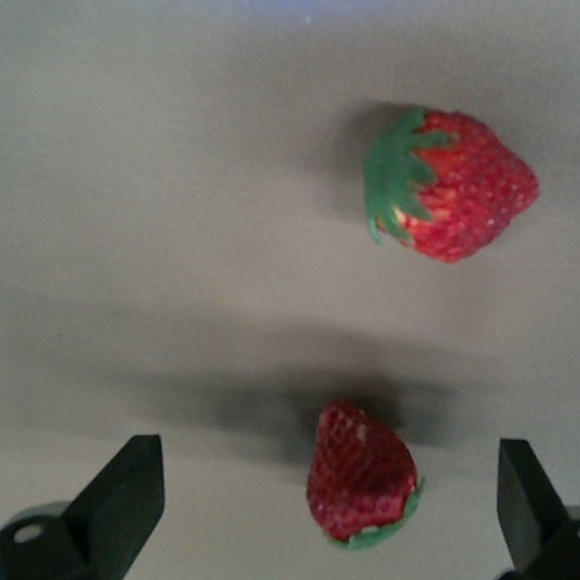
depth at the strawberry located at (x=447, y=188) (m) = 0.108
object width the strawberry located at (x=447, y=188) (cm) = 3.0
